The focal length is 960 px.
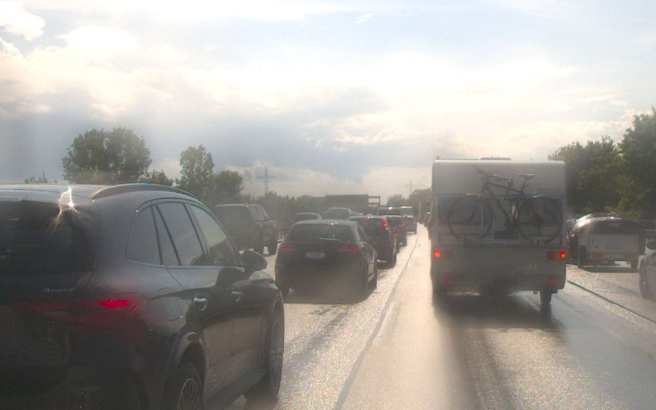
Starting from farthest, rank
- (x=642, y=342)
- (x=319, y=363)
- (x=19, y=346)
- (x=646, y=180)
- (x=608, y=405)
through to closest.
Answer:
1. (x=646, y=180)
2. (x=642, y=342)
3. (x=319, y=363)
4. (x=608, y=405)
5. (x=19, y=346)

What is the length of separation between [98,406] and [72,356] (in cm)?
23

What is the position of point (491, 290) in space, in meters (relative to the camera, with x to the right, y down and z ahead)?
(2.66, 1.33, 15.52)

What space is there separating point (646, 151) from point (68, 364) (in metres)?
67.5

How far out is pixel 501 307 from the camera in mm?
15727

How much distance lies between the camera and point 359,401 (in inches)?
315

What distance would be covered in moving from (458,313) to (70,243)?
37.1 ft

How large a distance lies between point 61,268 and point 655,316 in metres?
11.8

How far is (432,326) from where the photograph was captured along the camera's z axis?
43.3ft

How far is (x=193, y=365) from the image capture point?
5.34 m

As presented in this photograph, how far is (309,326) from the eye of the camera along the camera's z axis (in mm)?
13108

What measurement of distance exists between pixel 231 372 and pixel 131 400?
1.93 meters

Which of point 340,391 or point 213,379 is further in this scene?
point 340,391

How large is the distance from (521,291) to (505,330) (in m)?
2.78

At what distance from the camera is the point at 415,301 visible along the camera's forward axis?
55.9 ft

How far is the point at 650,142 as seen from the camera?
6753cm

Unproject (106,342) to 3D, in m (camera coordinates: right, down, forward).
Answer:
(-0.97, 0.58, 4.28)

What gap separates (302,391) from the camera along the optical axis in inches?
326

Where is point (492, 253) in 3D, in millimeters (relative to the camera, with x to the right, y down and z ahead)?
(2578, 727, 14966)

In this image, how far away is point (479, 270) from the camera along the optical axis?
15.0 meters

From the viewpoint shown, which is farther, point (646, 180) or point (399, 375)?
point (646, 180)

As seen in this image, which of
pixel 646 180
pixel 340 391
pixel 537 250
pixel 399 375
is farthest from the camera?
pixel 646 180

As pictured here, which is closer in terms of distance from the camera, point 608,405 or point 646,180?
point 608,405
